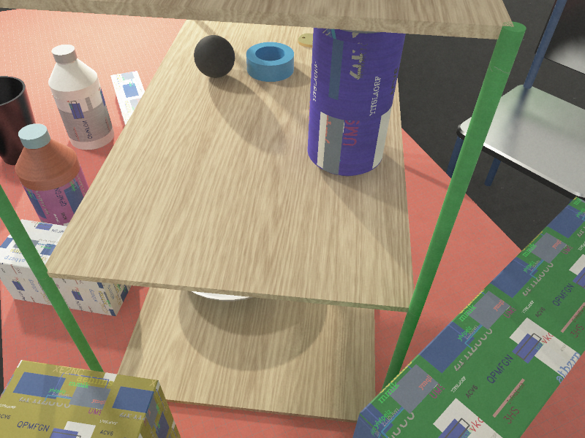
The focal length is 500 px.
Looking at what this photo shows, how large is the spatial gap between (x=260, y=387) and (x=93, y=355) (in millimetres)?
163

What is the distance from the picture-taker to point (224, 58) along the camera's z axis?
1.659 feet

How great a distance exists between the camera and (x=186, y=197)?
1.327 ft

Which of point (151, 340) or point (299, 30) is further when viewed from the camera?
point (299, 30)

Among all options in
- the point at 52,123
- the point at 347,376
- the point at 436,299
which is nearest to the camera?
the point at 347,376

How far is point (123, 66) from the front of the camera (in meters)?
0.935

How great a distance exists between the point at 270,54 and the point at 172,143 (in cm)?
17.3

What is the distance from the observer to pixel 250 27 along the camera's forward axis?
616 mm

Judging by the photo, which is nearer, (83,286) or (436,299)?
(83,286)

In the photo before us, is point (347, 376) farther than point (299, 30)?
No

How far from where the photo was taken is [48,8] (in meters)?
0.207

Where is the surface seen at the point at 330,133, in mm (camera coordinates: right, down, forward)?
(30, -68, 391)

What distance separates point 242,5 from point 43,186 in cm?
45.5

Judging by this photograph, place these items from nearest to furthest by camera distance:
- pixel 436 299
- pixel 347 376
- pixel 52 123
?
pixel 347 376
pixel 436 299
pixel 52 123

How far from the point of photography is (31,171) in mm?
560

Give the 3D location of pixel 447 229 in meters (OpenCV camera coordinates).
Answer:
(0.084, 0.006, 0.270)

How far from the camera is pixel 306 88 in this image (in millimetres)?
521

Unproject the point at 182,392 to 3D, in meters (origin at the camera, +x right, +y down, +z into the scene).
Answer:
(-0.109, 0.172, 0.493)

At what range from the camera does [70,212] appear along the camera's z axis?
60.7cm

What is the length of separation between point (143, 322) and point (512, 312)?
41.2 centimetres

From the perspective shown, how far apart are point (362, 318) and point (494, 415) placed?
1.133 feet

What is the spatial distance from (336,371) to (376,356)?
49 mm

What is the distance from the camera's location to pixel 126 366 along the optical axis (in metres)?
0.510
